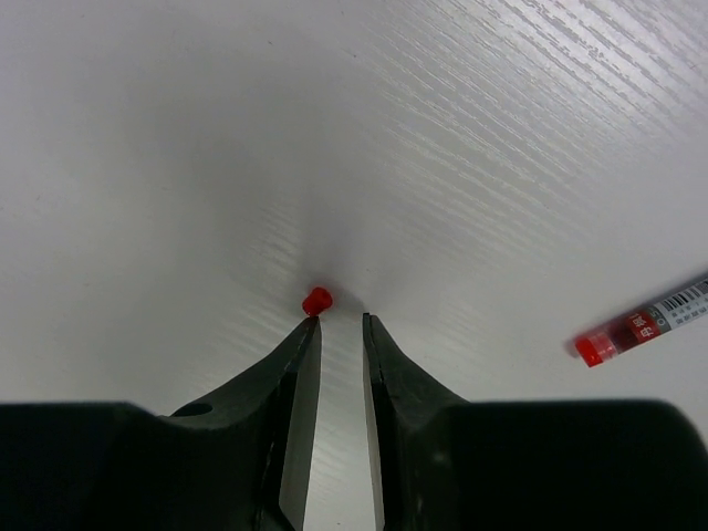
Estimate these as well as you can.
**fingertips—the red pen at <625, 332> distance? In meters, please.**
Looks like 0.099 meters.

